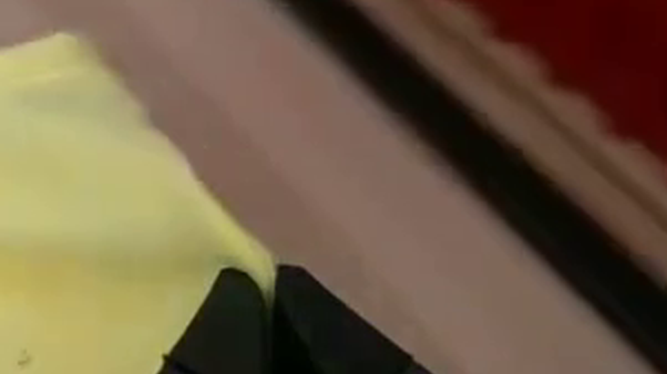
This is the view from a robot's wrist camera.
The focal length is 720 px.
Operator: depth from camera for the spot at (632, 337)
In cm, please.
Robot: Measured from the camera, the spot at (632, 337) is 29.1cm away.
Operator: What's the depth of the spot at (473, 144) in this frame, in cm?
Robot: From the lens, the spot at (473, 144) is about 31.9cm away.
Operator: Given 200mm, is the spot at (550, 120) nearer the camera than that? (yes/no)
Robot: no
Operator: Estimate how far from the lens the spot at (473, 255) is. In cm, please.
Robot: The spot at (473, 255) lies at roughly 30.3cm from the camera.
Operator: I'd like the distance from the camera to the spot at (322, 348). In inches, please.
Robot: The estimated depth of the spot at (322, 348) from the camera is 3.1in.
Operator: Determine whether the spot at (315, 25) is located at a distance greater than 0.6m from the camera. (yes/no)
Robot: no
